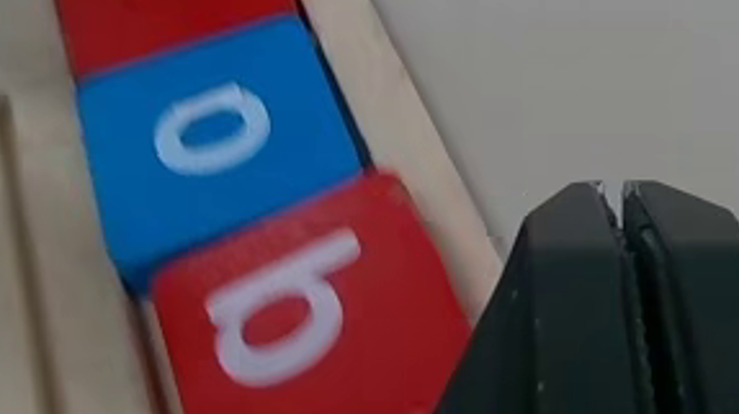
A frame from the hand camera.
Input: how wide is the blue tile, more than 0.52 inches?
Output: Yes.
